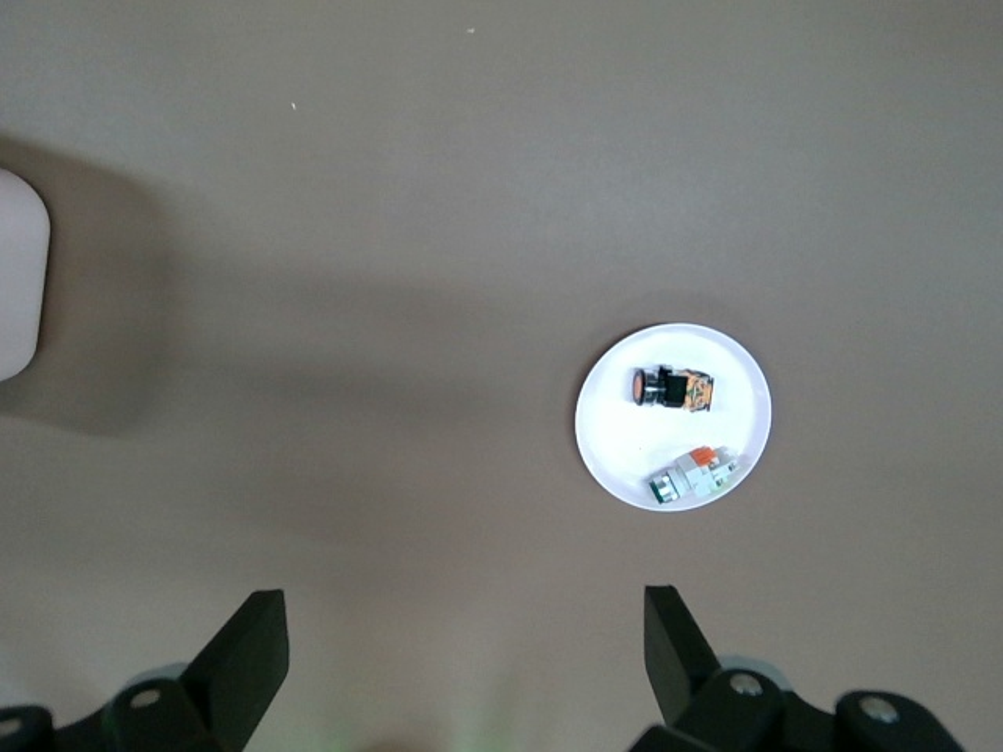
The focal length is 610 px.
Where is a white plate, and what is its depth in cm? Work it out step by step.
Pixel: (629, 442)
Edge pixels: (575, 417), (770, 417)
Size in pixels = 770 - 575 = 195 px
Real size ≈ 18.4 cm
Distance from the camera = focal length · real size / size in pixels = 610 · 18.4 / 195 = 57.6 cm
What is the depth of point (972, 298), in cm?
55.7
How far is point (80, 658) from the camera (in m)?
0.660
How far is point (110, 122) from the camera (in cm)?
53.7
